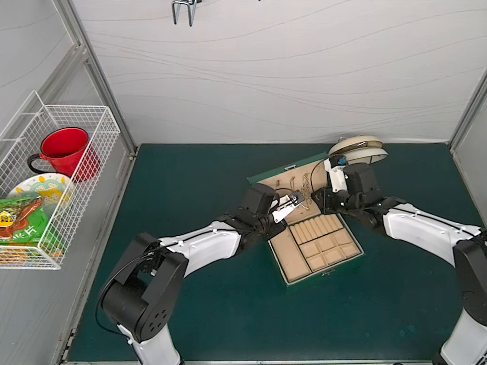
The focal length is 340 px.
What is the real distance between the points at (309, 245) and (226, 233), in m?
0.35
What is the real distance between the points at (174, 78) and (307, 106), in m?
0.44
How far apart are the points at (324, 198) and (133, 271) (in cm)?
47.2
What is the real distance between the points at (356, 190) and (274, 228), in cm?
22.9
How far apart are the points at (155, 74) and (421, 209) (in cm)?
84.4
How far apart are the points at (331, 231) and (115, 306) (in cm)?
60.3
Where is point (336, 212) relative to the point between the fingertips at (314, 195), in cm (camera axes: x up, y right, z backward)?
-3.7, 4.5, 8.4
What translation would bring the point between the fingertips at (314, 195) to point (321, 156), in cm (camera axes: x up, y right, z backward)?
10.7, 1.6, 1.6
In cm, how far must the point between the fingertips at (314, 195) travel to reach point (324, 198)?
11.2
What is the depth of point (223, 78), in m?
1.06
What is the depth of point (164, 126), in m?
1.20
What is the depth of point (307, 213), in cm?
98.7
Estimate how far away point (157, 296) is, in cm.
47.0
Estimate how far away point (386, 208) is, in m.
0.69
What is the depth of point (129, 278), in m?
0.49
